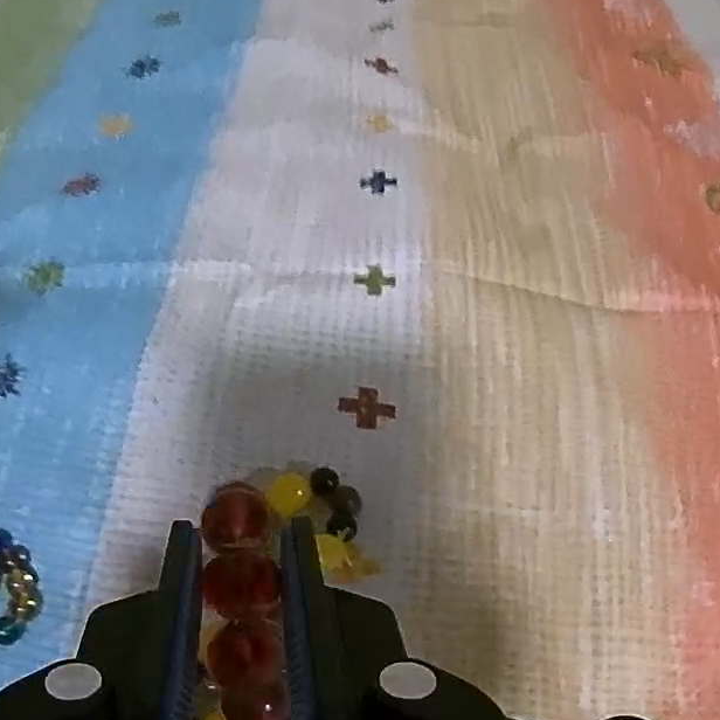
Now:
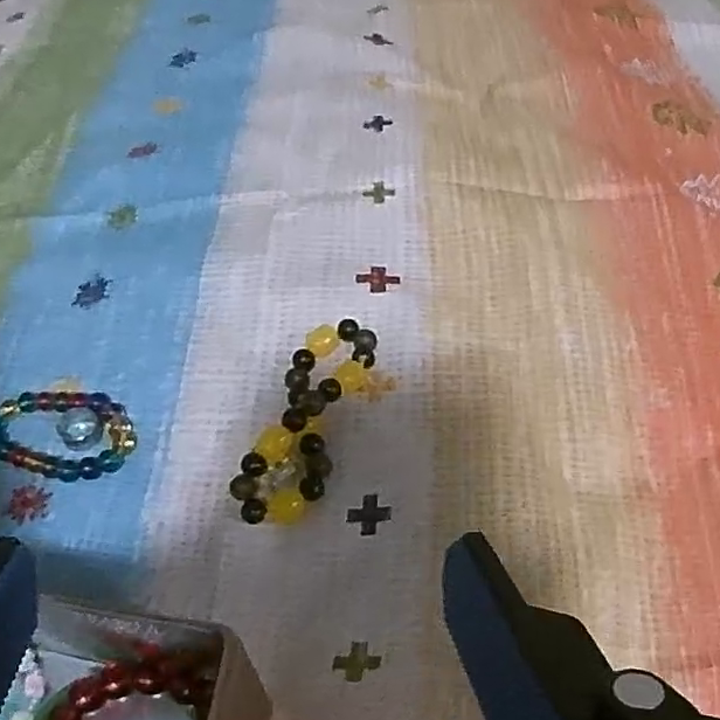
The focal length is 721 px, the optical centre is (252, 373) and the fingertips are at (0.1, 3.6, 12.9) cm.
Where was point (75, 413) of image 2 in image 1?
out of view
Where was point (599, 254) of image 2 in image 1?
[644, 389]
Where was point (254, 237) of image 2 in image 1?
[208, 329]
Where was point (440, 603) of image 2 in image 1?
out of view
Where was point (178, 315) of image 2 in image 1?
[103, 431]
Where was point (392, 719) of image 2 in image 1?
out of view
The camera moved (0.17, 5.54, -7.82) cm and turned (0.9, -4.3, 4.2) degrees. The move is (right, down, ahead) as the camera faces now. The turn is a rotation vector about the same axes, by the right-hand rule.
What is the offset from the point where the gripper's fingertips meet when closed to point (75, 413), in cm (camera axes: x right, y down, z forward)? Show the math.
In image 1: out of view, so can't triangulate
Depth ≈ 31.5 cm
Right of the camera ≈ -7.9 cm
Down from the camera ≈ 1.8 cm
From the fingertips = (right, down, depth) - fingertips = (-7.9, 1.8, 31.5) - (0.1, 3.6, 12.9) = (-8.0, -1.8, 18.6) cm
Between the fingers? no
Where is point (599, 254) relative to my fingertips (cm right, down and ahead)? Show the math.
In image 1: (644, 389)
Lens distortion: noticeable, but triangulation still works here
Without the rotation = (644, 389) rotated by (-0.9, 4.3, -4.2) degrees = (718, 369)
Shift in x = 718 - 599 = 119 px
Pixels from centre = 718 - 252 = 466 px
Depth = (focal length × move right - pixels from centre × move ahead) / shift = (721 × 0.17 - 466 × (-7.82)) / 119 = (122.57 - (-3644.12)) / 119 = 3766.69 / 119 = 31.7 cm
Right of the camera ≈ 16.8 cm
Down from the camera ≈ -5.8 cm
From the fingertips = (right, down, depth) - fingertips = (16.8, -5.8, 31.7) - (0.1, 3.6, 12.9) = (16.7, -9.4, 18.8) cm
Between the fingers? no
